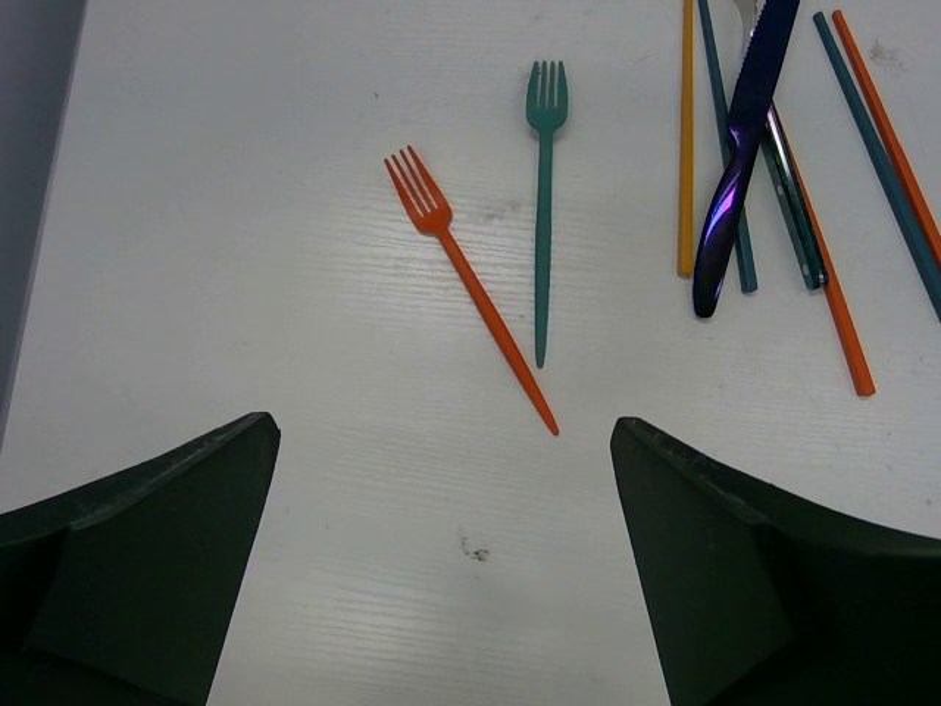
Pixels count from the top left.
> Q: how far are the fingertips from the navy knife? (in inches) Answer in JSON.
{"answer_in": 11.3}
> Say whether the arm needs to shift left or right to align with the teal fork at (547, 94). Answer in JSON.
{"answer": "right"}
> Should the end effector go left or right so it's aligned with the orange fork at (422, 199)? Answer in JSON.
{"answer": "left"}
> What distance along the pointing axis separates the jaws from the teal fork at (547, 94)? (in inches) Answer in JSON.
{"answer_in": 9.3}
